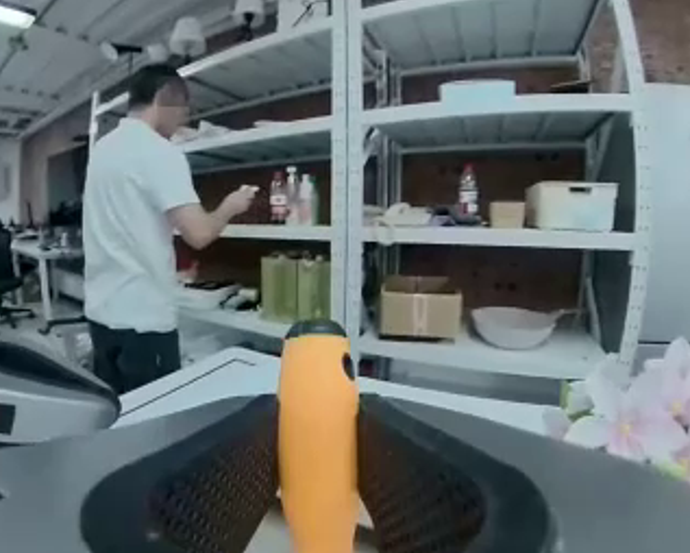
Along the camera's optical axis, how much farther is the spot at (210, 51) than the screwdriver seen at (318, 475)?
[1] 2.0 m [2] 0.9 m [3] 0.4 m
[1]
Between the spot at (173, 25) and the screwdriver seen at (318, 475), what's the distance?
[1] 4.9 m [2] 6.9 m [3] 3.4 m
[3]
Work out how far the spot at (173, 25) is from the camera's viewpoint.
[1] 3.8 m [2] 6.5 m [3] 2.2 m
[3]
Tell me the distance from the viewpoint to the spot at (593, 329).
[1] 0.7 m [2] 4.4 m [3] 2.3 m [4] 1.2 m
[4]
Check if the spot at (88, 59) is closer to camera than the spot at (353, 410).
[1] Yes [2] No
[2]
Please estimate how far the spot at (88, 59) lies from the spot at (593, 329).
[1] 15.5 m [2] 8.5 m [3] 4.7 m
[3]
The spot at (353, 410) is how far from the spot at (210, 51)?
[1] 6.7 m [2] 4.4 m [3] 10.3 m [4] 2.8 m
[4]
